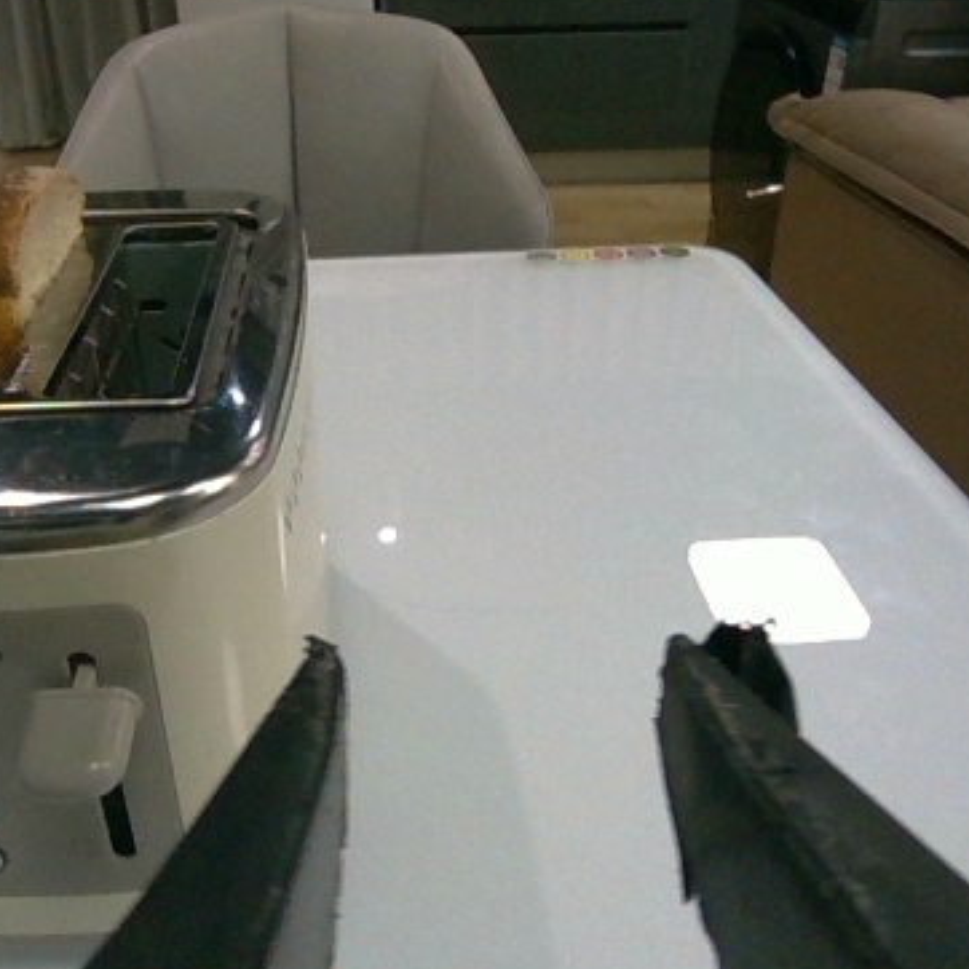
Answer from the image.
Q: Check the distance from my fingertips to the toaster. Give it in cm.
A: around 18.5 centimeters
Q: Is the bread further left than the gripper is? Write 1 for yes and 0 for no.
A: 1
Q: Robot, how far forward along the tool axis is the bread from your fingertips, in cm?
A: around 24.5 centimeters
